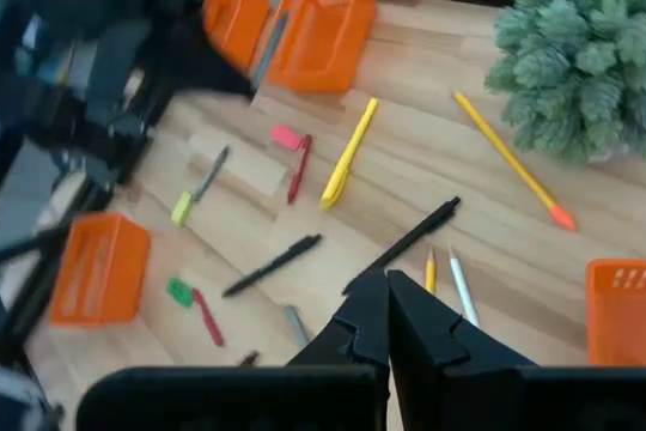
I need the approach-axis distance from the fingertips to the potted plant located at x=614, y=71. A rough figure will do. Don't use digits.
fourteen centimetres
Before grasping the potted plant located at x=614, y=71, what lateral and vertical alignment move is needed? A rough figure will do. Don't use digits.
right by fourteen centimetres; up by six centimetres
